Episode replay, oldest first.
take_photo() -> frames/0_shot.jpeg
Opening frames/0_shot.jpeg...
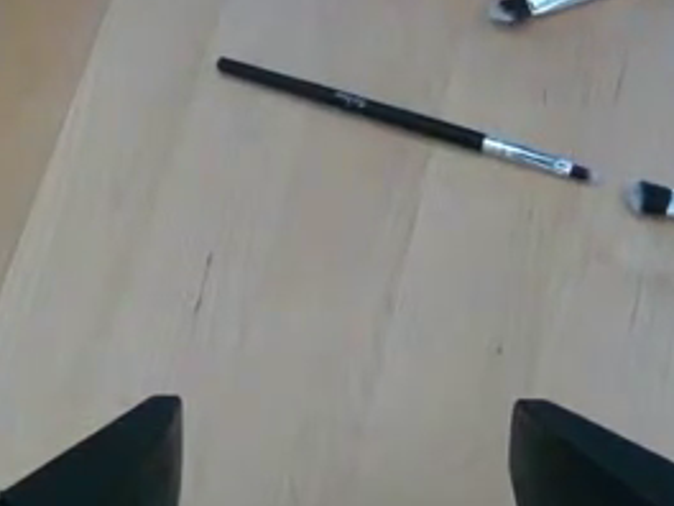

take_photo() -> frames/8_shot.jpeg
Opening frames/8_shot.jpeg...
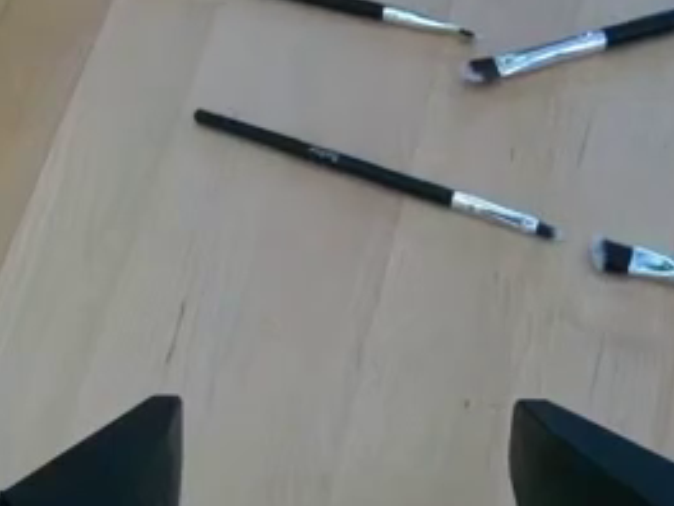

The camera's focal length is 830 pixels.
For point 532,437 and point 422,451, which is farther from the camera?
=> point 422,451
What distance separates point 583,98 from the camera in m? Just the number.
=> 0.315
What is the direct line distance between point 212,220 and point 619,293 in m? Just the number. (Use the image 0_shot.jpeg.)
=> 0.138
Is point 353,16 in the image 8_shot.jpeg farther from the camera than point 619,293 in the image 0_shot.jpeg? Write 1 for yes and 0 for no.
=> 1
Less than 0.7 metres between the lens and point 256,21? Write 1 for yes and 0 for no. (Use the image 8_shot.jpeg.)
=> 1
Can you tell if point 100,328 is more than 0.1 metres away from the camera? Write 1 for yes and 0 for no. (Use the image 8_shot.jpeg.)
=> 1
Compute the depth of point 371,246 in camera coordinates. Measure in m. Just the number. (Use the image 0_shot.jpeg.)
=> 0.286
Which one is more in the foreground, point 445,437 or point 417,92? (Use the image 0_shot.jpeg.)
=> point 445,437
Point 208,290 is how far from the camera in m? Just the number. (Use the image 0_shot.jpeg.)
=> 0.286
